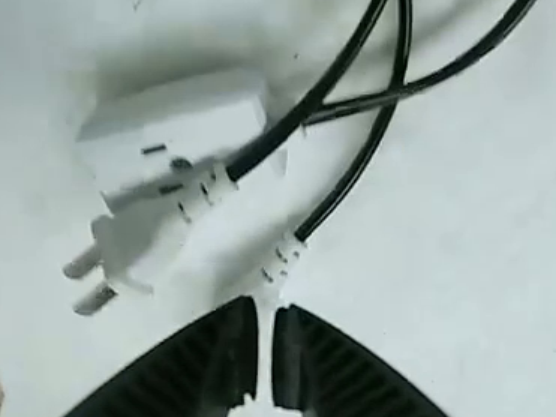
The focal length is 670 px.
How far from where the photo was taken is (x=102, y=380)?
0.778ft

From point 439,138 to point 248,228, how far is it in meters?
0.062

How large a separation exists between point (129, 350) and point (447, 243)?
0.112m

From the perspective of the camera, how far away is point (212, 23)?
0.179 metres

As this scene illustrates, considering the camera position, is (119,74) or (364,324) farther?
(364,324)

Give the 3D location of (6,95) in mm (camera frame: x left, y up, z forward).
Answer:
(76, 31, 194)

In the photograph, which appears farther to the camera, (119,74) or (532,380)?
(532,380)

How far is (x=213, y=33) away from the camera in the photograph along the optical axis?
180mm

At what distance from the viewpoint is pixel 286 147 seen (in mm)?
190

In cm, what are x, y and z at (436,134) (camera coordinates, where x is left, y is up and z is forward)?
(-4.4, 2.0, 18.5)

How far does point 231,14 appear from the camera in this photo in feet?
0.583

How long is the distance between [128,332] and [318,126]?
9.6 centimetres

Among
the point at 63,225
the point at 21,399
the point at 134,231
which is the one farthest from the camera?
the point at 21,399

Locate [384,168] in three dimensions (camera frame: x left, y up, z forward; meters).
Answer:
(-0.030, 0.011, 0.191)

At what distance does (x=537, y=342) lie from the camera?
0.212 metres

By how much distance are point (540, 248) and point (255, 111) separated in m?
0.096

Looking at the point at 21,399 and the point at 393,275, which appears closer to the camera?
the point at 393,275

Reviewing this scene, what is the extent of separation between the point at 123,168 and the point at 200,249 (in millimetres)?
45

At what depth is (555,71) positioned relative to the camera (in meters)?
0.175

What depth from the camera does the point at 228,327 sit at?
0.404 feet

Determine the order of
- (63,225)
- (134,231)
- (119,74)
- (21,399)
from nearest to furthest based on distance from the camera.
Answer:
(134,231) < (119,74) < (63,225) < (21,399)

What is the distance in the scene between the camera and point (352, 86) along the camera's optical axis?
182 millimetres

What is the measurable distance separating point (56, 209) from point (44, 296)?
0.110 ft
